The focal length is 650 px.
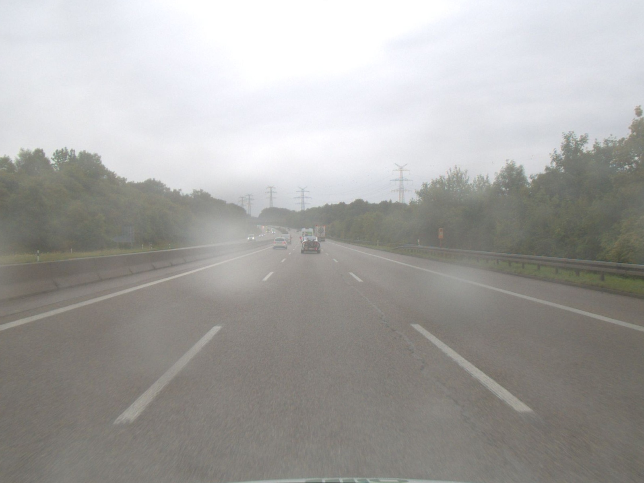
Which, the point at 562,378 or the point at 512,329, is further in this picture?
the point at 512,329

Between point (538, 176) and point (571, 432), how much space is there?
142ft

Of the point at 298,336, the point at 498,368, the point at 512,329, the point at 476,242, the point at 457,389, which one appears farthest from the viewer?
the point at 476,242

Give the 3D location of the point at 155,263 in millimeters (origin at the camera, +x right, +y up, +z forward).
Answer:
(-8052, -998, 31525)

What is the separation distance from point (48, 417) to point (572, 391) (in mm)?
5018

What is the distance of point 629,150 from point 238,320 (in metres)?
22.0

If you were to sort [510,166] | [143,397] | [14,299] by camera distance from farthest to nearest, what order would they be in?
1. [510,166]
2. [14,299]
3. [143,397]

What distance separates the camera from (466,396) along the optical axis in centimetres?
647

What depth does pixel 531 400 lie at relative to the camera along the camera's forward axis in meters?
6.28

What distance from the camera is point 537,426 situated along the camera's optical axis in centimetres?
542

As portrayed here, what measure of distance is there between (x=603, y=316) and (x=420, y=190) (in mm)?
61335

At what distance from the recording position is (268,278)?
24833mm

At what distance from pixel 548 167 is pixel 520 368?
134ft

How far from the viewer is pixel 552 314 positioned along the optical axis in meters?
13.4

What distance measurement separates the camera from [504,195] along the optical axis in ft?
161

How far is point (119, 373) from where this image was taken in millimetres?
7462

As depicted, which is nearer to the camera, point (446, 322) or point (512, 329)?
point (512, 329)

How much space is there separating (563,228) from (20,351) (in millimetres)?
31087

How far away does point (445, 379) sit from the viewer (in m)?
7.23

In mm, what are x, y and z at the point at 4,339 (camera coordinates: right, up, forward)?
(-4706, -1381, 9645)

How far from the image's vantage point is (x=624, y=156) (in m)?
28.2

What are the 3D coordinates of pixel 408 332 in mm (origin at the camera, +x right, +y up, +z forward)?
(1426, -1437, 10759)

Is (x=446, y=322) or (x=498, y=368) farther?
(x=446, y=322)
